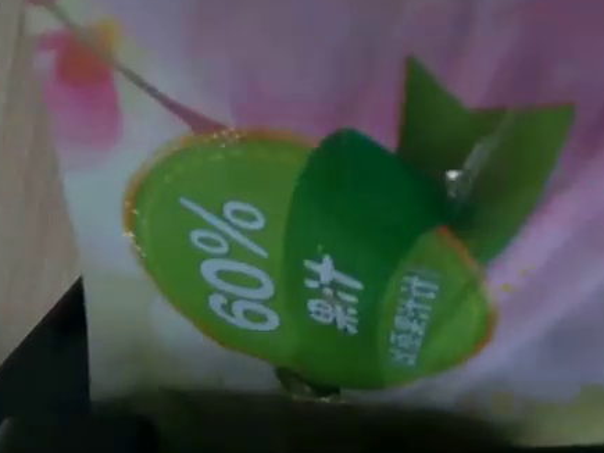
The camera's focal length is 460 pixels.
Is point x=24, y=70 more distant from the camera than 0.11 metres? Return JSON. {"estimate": true}
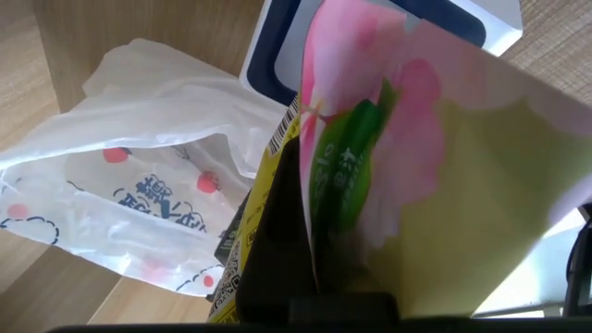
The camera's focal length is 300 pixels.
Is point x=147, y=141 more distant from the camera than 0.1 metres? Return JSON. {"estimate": true}
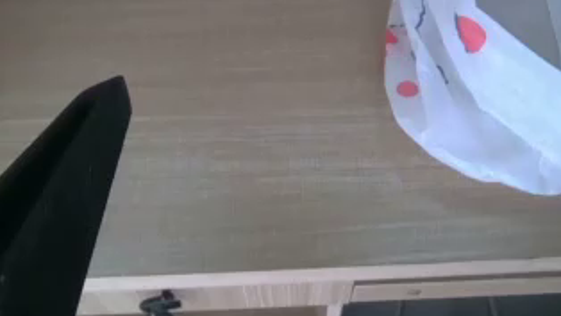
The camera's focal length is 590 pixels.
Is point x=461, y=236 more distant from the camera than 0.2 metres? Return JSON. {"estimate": true}
